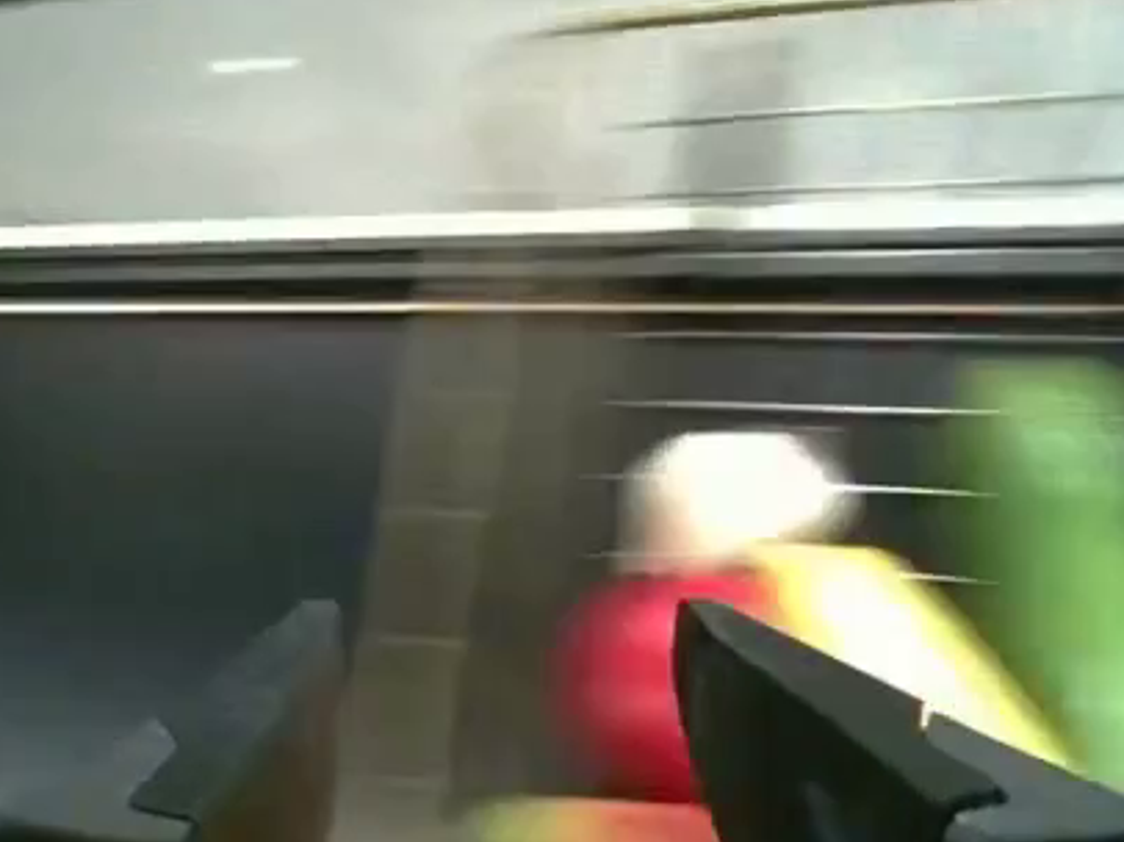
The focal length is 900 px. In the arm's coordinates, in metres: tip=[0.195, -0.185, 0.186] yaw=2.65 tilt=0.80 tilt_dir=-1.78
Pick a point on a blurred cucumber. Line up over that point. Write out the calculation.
Blurred cucumber: at (1103, 569)
Where the gripper would land: (634, 768)
Offset right in the picture ≈ 0.130 m
Offset up in the picture ≈ 0.047 m
Picture right, in the arm's axes = (cos(yaw), sin(yaw)) = (cos(2.65), sin(2.65)) = (-0.882, 0.472)
Picture up, in the arm's axes = (-sin(yaw), cos(yaw)) = (-0.472, -0.882)
Move = offset right × picture right + offset up × picture up = 0.130 × (-0.882, 0.472) + 0.047 × (-0.472, -0.882) = (-0.137, 0.020) m
Target = tip + move = (0.195, -0.185) + (-0.137, 0.020) = (0.058, -0.165) m
Length of the move = √((-0.137)² + 0.020²) = 0.138 m
Lined up before the move (within 0.02 m)? 0.138 ≥ 0.02, so no
